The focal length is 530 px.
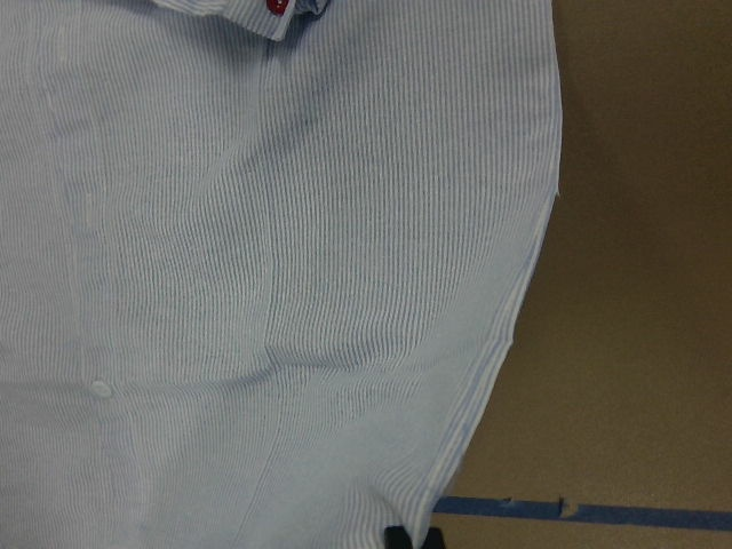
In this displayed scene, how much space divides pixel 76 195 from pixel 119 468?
16.8 cm

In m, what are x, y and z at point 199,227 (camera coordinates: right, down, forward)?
(-0.091, -0.025, 0.286)

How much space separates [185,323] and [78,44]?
0.548ft

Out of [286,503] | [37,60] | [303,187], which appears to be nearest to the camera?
[286,503]

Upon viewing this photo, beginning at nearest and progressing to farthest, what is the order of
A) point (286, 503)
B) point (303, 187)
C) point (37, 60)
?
1. point (286, 503)
2. point (303, 187)
3. point (37, 60)

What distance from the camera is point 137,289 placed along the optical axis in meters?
0.301

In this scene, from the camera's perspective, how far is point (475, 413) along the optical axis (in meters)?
0.177

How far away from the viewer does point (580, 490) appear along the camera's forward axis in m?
0.272

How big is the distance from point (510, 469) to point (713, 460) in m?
0.096

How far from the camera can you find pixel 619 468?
0.266 metres

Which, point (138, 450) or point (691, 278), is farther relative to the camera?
point (138, 450)

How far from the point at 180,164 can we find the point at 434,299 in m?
0.155

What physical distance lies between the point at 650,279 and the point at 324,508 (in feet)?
0.595

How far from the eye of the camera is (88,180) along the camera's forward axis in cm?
30.1

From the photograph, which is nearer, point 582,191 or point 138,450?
point 582,191

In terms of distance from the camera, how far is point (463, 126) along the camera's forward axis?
25.6 centimetres

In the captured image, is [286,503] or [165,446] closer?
[286,503]

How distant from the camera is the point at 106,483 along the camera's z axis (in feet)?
1.081

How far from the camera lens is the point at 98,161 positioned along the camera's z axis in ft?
0.980

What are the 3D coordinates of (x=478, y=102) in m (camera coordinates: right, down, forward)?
(0.053, -0.082, 0.254)

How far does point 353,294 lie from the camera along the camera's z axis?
275 mm

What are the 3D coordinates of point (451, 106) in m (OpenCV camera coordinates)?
(0.040, -0.080, 0.256)

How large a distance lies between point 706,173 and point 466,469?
18.7 centimetres
